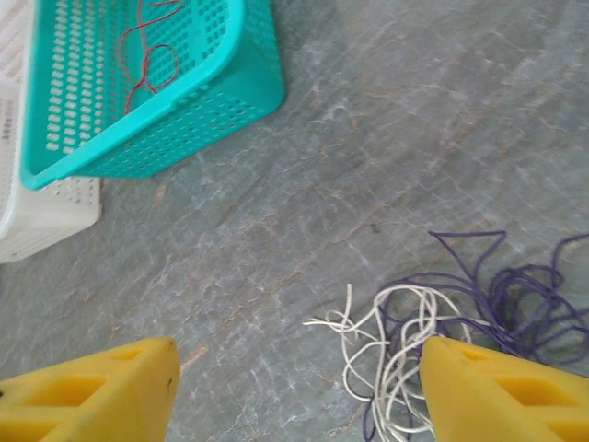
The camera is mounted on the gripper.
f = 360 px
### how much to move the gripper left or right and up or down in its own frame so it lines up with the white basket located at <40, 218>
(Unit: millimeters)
left 256 mm; down 83 mm

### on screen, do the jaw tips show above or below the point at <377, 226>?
below

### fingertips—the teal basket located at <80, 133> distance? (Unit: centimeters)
36.7 cm

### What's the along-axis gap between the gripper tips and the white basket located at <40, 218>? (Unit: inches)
9.8 in

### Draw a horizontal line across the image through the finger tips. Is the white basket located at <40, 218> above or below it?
above

